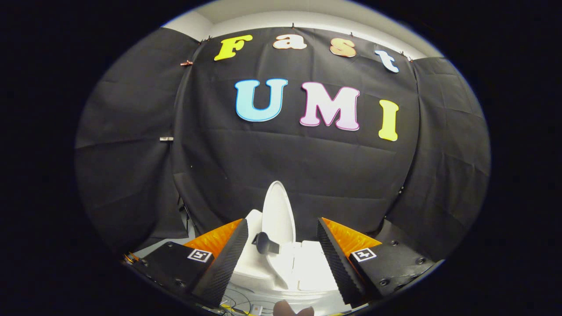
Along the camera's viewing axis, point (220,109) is 835 millimeters out.
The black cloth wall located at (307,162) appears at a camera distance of 865 millimeters.
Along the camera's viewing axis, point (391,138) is 750 millimeters out.
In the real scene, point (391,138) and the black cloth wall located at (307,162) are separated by 632 millimeters, point to point.
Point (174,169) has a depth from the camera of 851 millimeters.
